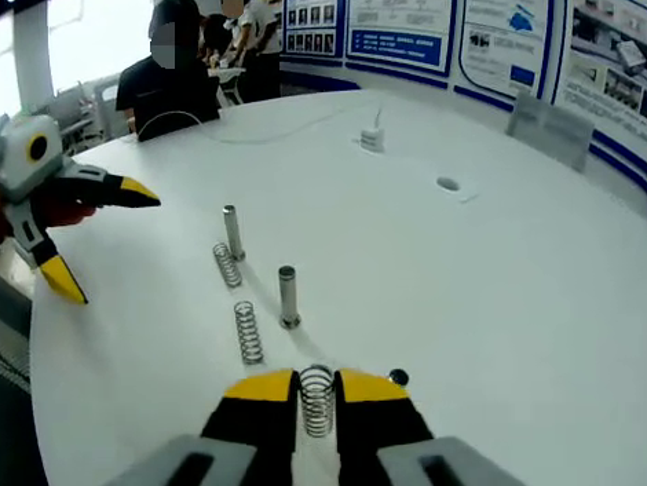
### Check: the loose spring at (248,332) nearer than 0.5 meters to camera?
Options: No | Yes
Yes

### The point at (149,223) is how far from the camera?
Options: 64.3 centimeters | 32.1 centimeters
32.1 centimeters

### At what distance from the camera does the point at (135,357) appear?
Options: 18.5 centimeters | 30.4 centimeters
18.5 centimeters

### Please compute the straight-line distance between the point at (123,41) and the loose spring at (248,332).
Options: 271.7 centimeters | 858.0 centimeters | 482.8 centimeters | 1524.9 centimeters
482.8 centimeters

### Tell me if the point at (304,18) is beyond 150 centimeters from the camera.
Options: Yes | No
Yes

